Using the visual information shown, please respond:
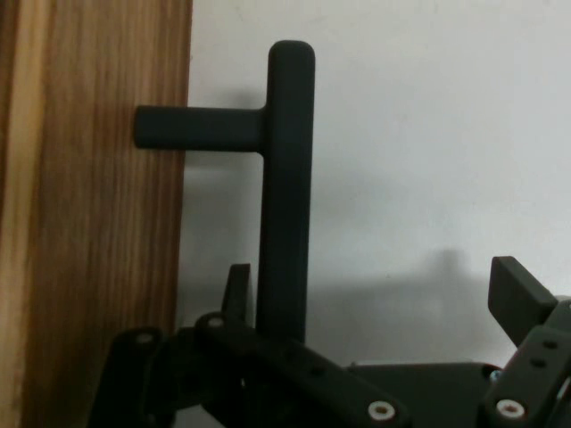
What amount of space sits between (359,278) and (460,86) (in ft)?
0.291

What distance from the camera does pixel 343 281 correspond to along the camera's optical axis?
0.222m

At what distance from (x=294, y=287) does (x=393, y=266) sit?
0.072m

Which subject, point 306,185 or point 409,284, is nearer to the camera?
point 306,185

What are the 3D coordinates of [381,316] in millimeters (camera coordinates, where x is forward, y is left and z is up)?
(219, -39, -42)

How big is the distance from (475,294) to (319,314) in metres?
0.062

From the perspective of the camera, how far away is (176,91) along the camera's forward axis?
0.214 m

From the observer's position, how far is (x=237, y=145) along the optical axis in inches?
6.68

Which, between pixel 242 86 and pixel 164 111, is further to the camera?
pixel 242 86

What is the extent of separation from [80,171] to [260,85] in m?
0.113

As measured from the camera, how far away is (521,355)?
11.1 cm

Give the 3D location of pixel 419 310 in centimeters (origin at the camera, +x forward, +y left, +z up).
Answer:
(21.8, -5.4, -3.9)

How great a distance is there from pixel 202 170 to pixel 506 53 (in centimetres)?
13.3

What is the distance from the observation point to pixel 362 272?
0.727 feet

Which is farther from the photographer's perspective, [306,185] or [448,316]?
[448,316]

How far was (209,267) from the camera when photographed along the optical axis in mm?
223

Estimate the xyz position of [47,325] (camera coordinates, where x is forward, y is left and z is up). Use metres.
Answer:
(0.122, 0.053, -0.025)

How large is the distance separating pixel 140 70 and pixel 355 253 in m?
0.109

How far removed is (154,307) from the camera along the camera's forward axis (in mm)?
200

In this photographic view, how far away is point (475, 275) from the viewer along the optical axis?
0.216 meters

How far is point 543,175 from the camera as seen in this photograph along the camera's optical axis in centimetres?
21.7
